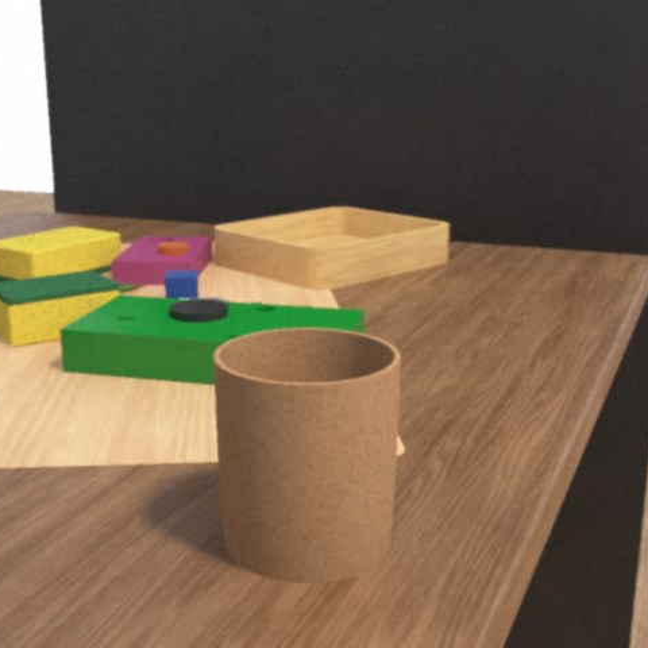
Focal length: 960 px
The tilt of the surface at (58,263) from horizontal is 90°.
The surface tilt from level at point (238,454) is 89°.
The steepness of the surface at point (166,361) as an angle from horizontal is 90°.
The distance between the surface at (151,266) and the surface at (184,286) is 9 centimetres.
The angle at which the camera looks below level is 16°.
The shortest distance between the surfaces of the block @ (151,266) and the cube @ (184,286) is 6 centimetres.
